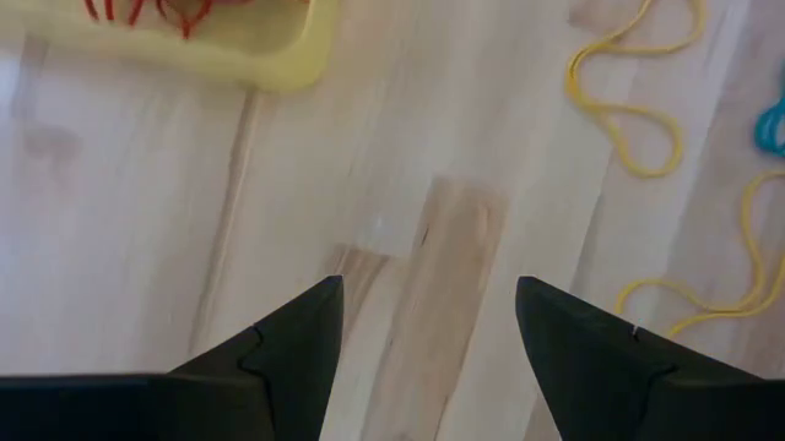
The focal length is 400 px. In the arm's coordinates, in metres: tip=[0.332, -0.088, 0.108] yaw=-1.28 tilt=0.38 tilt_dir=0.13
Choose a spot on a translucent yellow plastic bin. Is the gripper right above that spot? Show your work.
Translucent yellow plastic bin: at (260, 43)
Where the gripper would land: (403, 265)
Offset right in the image ≈ -0.073 m
Offset up in the image ≈ 0.115 m
Image right, in the arm's axes = (cos(yaw), sin(yaw)) = (cos(-1.28), sin(-1.28)) = (0.287, -0.958)
Image up, in the arm's axes = (-sin(yaw), cos(yaw)) = (0.958, 0.287)
Move = offset right * image right + offset up * image up = -0.073 * (0.287, -0.958) + 0.115 * (0.958, 0.287) = (0.089, 0.103) m
Target = tip + move = (0.332, -0.088) + (0.089, 0.103) = (0.421, 0.015) m
Distance to move = sqrt(0.089^2 + 0.103^2) = 0.136 m
Lined up (within 0.02 m)? 0.136 >= 0.02, so no
